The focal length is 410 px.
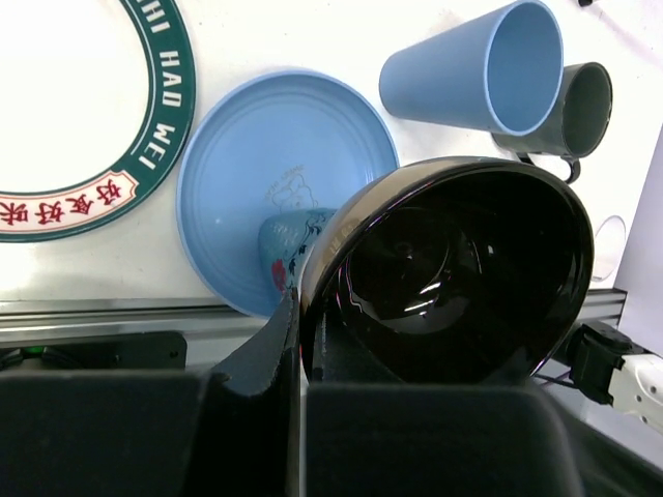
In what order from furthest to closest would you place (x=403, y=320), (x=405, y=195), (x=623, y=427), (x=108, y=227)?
(x=623, y=427) > (x=108, y=227) > (x=403, y=320) > (x=405, y=195)

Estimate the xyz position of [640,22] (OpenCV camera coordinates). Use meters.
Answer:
(0.436, -0.322, 0.565)

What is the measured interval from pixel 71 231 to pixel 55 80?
0.091 meters

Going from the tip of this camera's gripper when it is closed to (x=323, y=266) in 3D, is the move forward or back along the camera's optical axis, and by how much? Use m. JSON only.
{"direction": "back", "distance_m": 0.031}

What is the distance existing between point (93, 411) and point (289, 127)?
316mm

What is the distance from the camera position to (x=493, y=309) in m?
0.185

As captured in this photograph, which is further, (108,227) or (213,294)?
(213,294)

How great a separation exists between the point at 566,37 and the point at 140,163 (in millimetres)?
511

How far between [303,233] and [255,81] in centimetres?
11.7

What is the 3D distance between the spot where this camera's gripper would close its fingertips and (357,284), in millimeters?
37

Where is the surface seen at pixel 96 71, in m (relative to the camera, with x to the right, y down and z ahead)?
(-0.145, -0.112, 0.250)

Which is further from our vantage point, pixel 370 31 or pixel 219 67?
pixel 370 31

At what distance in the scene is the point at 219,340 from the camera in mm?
346

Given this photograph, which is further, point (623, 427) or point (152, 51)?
point (623, 427)

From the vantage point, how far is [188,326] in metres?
0.328

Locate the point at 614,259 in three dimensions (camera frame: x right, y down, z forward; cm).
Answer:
(50.1, 1.4, 70.6)

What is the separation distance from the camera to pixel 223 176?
309mm

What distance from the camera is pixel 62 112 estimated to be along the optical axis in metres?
0.247

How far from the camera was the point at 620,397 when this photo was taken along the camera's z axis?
46.0 centimetres

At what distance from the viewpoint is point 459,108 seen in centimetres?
29.2

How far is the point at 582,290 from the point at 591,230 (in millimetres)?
26

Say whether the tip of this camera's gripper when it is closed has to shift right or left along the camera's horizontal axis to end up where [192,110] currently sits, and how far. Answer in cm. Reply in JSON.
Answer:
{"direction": "left", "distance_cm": 8.7}

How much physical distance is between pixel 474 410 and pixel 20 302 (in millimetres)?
319

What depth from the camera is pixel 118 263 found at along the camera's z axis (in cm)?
29.1

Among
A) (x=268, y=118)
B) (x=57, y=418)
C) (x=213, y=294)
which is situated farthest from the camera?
(x=213, y=294)

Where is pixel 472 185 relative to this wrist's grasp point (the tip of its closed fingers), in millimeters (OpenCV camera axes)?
(61, -43, 7)

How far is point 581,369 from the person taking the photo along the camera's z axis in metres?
0.510
